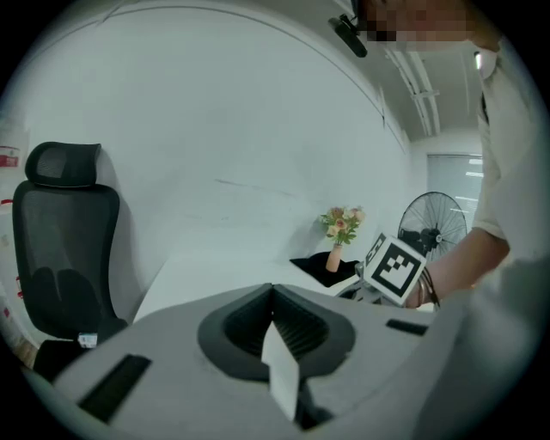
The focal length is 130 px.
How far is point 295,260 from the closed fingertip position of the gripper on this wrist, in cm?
53.8

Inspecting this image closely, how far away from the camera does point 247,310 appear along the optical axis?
0.233 feet

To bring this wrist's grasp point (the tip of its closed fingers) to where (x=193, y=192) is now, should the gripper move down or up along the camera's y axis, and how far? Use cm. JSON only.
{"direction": "up", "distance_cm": 14.7}

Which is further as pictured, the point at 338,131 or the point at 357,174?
the point at 357,174

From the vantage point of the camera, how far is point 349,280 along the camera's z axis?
50.3cm

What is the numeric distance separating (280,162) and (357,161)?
601 millimetres

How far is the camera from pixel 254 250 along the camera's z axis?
540 mm

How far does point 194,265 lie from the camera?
40.5 centimetres

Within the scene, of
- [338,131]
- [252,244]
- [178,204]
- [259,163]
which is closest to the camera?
[178,204]

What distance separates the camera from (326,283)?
450 mm

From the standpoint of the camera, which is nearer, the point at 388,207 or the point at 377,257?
the point at 377,257

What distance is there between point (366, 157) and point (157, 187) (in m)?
1.226

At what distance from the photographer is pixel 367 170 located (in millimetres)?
824

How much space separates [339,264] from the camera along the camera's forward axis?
2.117 ft

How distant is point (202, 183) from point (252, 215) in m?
0.219

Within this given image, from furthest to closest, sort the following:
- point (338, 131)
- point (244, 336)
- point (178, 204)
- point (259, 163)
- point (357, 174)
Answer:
1. point (357, 174)
2. point (338, 131)
3. point (259, 163)
4. point (178, 204)
5. point (244, 336)

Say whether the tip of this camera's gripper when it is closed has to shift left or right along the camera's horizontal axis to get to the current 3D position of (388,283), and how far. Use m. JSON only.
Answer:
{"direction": "right", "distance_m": 0.130}

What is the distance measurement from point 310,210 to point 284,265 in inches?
11.53

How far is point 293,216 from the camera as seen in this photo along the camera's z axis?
1.947ft

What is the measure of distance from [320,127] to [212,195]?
0.629 m

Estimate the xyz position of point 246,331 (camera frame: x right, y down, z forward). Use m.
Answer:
(-0.019, 0.071, 0.067)

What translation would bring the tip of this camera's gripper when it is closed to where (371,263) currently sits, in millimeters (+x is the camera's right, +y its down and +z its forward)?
(117, 3, 32)

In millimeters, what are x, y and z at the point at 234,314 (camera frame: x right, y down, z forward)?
(-23, 52, 60)

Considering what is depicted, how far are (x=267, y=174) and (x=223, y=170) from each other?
0.170 m

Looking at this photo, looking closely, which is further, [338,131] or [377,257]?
[338,131]

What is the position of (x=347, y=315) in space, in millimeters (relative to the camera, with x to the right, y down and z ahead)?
(39, 52, 56)

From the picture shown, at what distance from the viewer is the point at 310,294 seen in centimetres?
8.8
